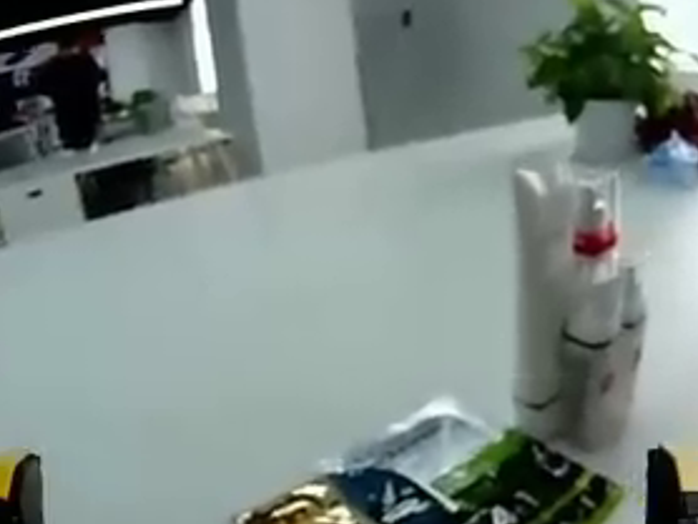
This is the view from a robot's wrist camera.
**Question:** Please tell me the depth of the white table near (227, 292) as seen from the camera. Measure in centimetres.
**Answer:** Approx. 63.2 cm

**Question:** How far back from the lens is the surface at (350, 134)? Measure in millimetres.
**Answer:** Approx. 3117 mm

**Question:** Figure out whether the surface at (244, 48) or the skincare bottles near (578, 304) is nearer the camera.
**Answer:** The skincare bottles near (578, 304)

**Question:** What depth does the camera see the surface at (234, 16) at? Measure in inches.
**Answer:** Approx. 102.9 in

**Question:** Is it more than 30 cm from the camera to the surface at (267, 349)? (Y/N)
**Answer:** Y

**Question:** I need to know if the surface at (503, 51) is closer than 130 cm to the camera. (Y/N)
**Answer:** N

